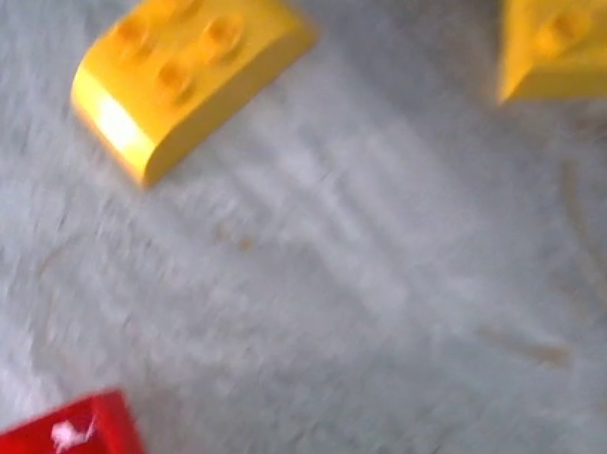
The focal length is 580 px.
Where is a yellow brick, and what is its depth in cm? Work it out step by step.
Pixel: (186, 57)
Endpoints: (137, 6), (231, 113)
Apparent span = sqrt((231 - 137)**2 + (113 - 6)**2) = 142 px
True span ~ 3.5 cm
Distance = focal length * true span / apparent span = 580 * 3.5 / 142 = 14.3 cm
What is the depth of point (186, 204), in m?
0.16
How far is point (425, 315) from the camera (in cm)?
15.1
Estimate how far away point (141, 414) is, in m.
0.15
